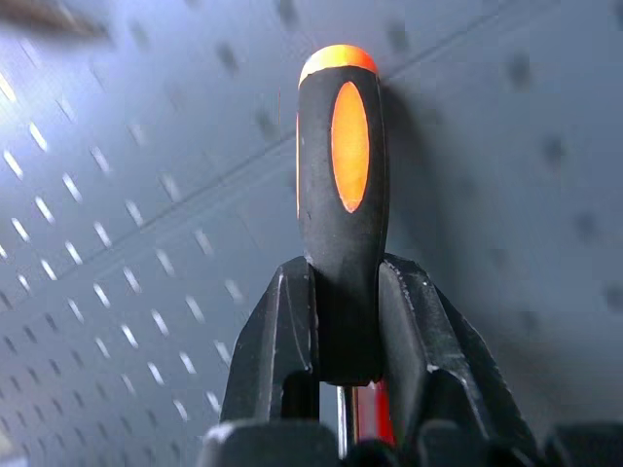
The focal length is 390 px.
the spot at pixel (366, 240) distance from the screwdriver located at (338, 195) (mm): 12
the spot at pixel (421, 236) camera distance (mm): 119
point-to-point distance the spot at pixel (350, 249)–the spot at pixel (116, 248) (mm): 116
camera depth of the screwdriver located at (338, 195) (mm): 87
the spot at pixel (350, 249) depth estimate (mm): 85
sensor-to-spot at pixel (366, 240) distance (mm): 86
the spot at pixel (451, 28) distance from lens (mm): 100
